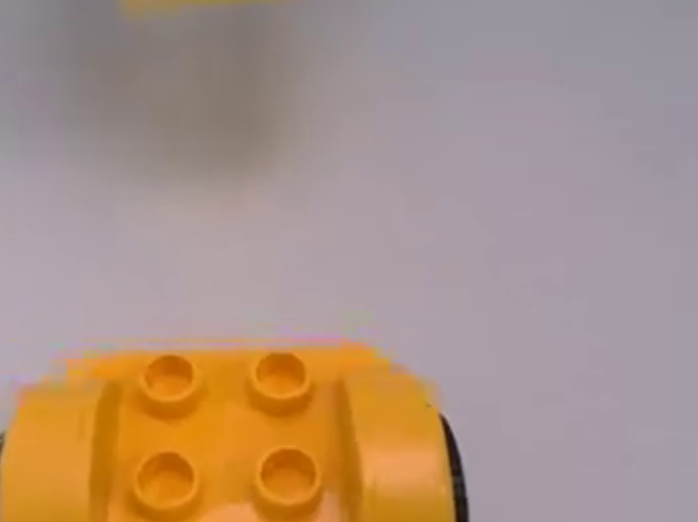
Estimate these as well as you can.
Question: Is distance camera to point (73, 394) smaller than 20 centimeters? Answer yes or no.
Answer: Yes

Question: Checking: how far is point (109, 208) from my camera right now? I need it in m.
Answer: Maybe 0.164 meters.

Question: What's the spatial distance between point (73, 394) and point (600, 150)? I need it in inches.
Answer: Approximately 5.4 inches.

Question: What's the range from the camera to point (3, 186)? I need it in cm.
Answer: That's 16.5 centimeters.

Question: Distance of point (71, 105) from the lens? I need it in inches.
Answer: Point (71, 105) sits about 7.3 inches away.

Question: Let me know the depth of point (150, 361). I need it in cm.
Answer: Roughly 11.2 centimeters.

